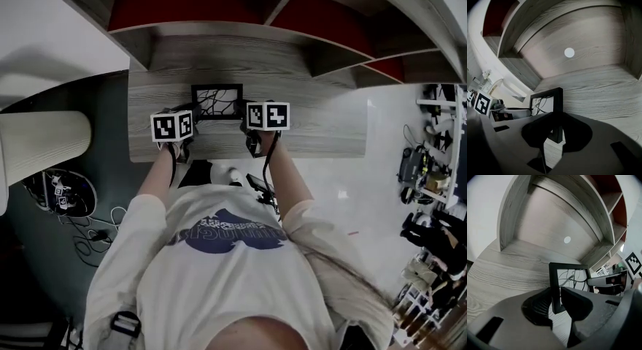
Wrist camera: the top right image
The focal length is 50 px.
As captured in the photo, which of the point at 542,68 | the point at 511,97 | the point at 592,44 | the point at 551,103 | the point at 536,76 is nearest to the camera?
the point at 551,103

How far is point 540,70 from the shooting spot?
1.228 ft

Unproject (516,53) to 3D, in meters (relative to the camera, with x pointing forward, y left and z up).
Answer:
(0.278, 0.271, 0.239)

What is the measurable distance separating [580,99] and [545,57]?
285 mm

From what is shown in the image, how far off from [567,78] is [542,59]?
0.624 feet

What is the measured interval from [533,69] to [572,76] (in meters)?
0.303

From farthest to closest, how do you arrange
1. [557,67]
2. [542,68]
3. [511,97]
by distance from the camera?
[511,97]
[542,68]
[557,67]

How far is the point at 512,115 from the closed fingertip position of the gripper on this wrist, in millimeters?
119

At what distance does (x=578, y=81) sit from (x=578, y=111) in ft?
0.442

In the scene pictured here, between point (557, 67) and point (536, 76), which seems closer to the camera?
point (557, 67)

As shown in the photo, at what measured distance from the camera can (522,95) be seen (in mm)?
1070

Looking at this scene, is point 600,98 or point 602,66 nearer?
point 600,98

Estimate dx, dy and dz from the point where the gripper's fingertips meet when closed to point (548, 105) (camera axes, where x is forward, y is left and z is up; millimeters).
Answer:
(12, 13, 9)

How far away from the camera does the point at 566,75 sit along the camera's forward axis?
0.300 metres

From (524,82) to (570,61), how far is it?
32.4 centimetres

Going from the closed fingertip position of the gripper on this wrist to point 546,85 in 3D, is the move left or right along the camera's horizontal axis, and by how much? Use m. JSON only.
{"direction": "left", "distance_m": 0.053}

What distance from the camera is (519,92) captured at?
3.173 ft

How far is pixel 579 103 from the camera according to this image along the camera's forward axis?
165 mm

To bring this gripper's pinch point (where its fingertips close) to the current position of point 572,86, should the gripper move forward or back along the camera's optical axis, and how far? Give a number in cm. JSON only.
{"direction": "forward", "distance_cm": 11.8}

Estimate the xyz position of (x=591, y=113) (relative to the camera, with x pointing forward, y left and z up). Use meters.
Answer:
(0.124, -0.109, -0.079)

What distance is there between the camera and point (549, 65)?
31.1cm

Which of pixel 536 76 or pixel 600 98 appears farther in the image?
pixel 536 76

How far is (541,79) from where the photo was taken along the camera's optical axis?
44.8 centimetres

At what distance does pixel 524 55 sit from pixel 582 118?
436mm

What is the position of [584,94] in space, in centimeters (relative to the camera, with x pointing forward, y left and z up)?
(17.4, -11.3, -2.5)

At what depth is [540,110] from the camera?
0.129m

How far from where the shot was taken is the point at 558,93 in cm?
11.1
